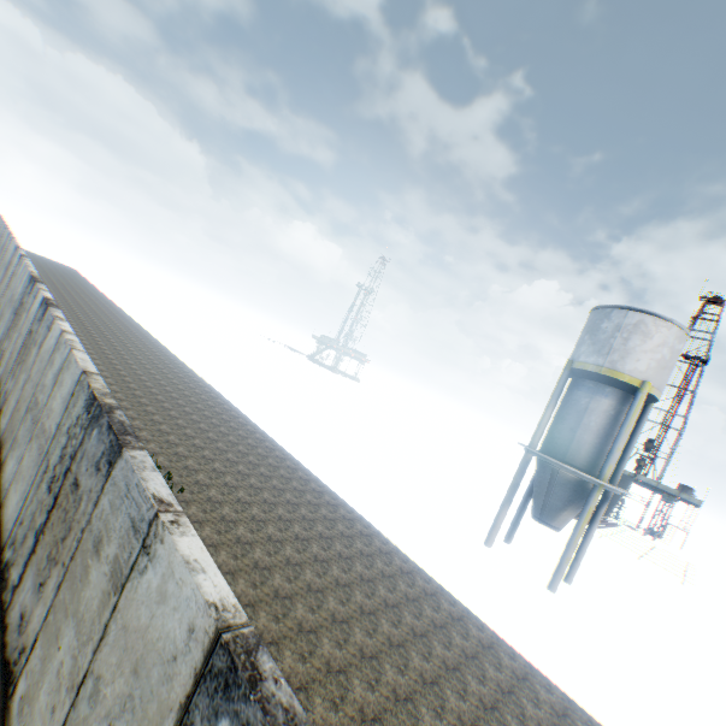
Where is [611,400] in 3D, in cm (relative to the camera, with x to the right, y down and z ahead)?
(1101, 170, 1677)

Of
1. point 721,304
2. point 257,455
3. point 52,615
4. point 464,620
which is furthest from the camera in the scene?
point 721,304

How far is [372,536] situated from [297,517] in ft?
9.63

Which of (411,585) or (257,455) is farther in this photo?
(257,455)

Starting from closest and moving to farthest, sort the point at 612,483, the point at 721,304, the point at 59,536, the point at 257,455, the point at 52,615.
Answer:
the point at 52,615 → the point at 59,536 → the point at 257,455 → the point at 612,483 → the point at 721,304

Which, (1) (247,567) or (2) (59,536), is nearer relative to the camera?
(2) (59,536)

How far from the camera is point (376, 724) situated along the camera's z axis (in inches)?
254

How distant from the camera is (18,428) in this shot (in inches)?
293

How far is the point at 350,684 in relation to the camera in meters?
7.04

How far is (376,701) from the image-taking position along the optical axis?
691 cm

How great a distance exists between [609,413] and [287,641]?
15832 millimetres

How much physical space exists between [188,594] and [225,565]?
24.3ft

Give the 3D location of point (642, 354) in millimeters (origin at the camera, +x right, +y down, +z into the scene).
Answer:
(12011, -319, 16271)

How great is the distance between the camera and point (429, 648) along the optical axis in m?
8.98

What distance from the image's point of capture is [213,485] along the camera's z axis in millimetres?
12396

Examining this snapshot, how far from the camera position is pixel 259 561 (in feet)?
31.2

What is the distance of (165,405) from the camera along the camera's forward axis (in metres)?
18.2

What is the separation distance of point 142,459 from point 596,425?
59.7ft

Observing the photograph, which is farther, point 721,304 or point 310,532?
point 721,304

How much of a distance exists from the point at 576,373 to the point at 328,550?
14.0 m

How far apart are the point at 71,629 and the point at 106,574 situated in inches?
27.9

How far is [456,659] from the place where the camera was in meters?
9.02

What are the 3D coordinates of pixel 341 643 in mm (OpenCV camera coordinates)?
(-448, 5914, 7955)
